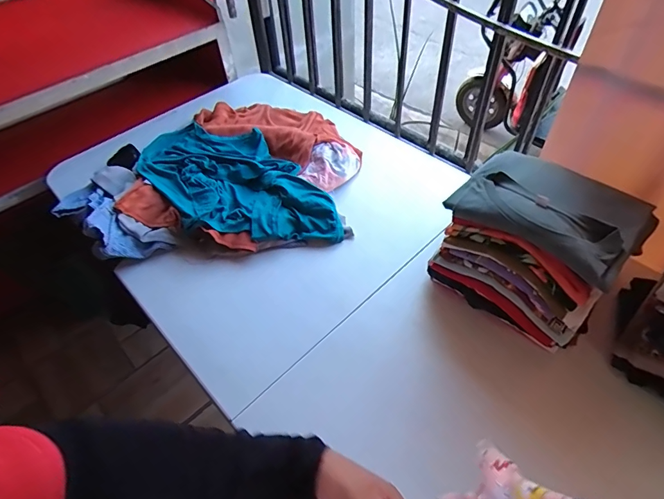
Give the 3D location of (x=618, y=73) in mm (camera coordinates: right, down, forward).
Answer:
(453, -278, 630)

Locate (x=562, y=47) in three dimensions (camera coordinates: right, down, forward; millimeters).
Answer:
(402, -351, 695)

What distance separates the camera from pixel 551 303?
0.582 m

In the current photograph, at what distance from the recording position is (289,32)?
130.1cm

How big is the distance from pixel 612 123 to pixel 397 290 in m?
0.466

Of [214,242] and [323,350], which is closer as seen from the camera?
[323,350]

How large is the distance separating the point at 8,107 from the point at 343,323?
93.3cm

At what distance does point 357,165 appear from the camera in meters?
0.983

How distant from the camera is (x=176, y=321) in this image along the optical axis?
2.618 feet

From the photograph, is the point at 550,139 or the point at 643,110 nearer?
the point at 643,110

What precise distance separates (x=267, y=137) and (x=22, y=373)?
1.450 m

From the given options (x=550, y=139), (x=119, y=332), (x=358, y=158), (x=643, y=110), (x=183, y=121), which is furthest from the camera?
(x=119, y=332)

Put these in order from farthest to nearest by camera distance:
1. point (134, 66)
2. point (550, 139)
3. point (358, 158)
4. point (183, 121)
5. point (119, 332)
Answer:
point (119, 332)
point (183, 121)
point (134, 66)
point (358, 158)
point (550, 139)

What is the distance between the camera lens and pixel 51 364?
1593 mm

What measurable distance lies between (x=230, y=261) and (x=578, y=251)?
0.622m

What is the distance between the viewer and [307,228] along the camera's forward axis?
85.4cm

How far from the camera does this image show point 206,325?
78.2 cm

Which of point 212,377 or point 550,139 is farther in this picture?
point 550,139

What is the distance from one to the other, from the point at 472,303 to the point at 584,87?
16.13 inches

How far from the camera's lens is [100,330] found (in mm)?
1565

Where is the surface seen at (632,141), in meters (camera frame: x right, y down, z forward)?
(0.506, -0.181, 0.671)

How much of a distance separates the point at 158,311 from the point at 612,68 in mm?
917

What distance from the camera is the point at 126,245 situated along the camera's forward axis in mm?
822
